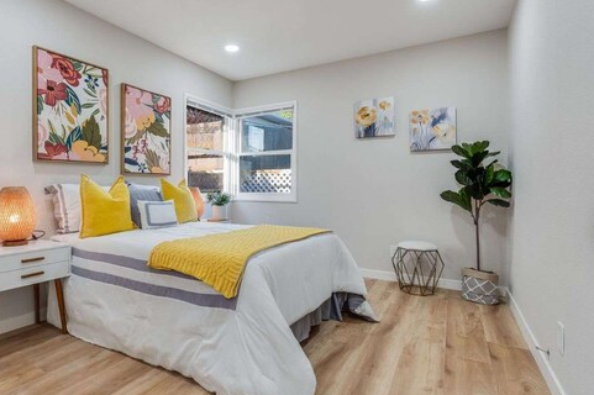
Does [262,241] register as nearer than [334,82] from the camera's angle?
Yes

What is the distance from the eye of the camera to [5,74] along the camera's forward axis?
224cm

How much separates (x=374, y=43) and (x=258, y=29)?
126 centimetres

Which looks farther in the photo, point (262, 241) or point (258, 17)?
point (258, 17)

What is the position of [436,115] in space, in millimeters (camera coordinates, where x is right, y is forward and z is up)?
(1422, 3766, 856)

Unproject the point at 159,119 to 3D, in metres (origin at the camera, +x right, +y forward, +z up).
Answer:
(-1.47, 3.54, 0.84)

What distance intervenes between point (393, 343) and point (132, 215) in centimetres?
223

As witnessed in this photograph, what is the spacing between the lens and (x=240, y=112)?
4.83 meters

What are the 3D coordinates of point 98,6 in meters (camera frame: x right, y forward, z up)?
(-1.68, 2.73, 1.61)

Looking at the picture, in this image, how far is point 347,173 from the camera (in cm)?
420

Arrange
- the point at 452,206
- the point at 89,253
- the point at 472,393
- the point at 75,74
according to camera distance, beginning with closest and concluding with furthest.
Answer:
the point at 472,393 → the point at 89,253 → the point at 75,74 → the point at 452,206

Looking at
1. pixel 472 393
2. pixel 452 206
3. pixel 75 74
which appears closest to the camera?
pixel 472 393

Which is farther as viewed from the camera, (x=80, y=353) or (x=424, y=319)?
(x=424, y=319)

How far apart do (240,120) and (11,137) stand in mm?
2972

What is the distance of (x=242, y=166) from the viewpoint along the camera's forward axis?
16.3 ft

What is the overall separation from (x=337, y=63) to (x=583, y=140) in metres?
3.13

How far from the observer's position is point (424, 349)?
2337mm

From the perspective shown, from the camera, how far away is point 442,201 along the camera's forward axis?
3770mm

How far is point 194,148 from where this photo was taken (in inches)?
166

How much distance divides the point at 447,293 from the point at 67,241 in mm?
3437

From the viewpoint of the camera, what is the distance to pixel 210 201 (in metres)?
4.43

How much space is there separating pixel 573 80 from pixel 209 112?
378cm

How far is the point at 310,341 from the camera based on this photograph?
7.83 feet
